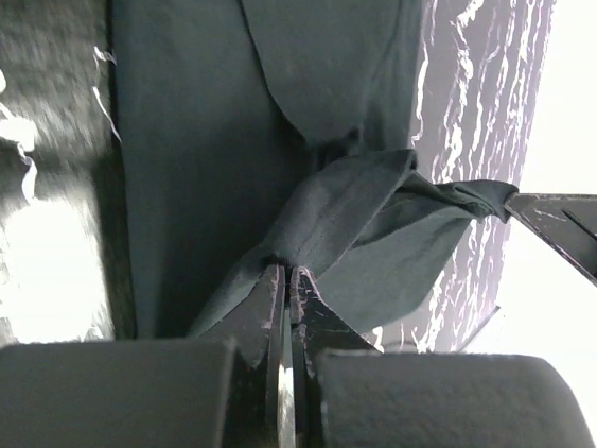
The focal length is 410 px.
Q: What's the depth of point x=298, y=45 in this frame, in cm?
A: 24.7 centimetres
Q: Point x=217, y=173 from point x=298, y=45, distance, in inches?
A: 3.7 inches
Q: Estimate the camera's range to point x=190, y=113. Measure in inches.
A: 8.2 inches
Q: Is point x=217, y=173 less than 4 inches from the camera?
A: no
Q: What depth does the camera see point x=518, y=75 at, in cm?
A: 53.2 centimetres
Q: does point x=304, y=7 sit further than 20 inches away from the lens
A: no
